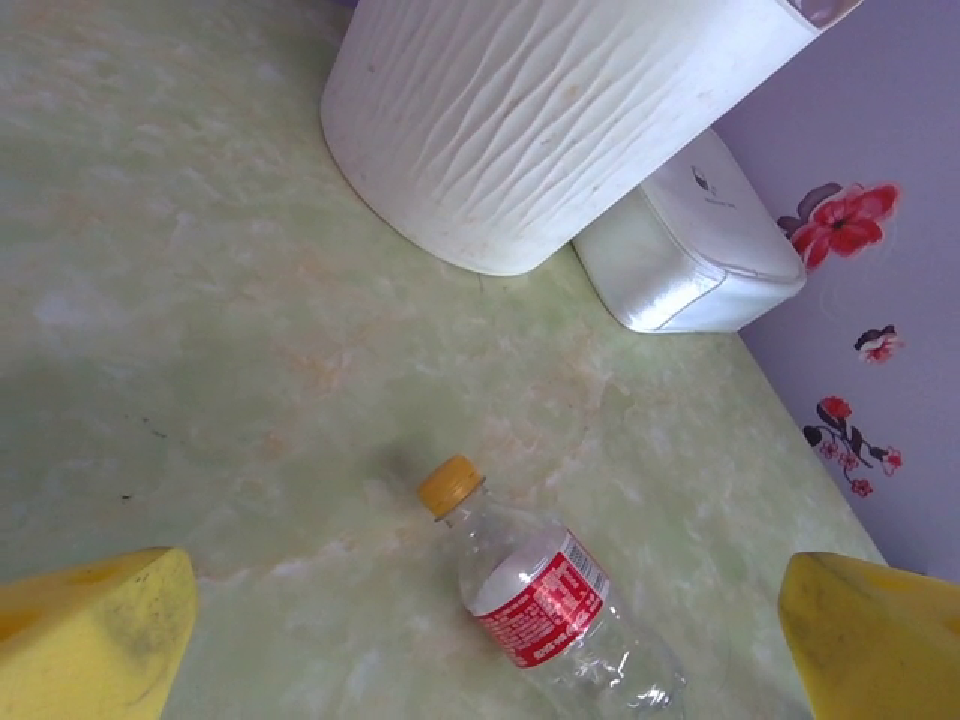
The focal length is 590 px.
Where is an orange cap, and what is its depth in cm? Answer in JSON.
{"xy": [447, 486], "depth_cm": 27.6}
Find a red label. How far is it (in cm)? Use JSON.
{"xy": [558, 606], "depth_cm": 25.6}
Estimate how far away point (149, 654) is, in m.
0.081
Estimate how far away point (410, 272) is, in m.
0.398
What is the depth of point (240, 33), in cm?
42.3
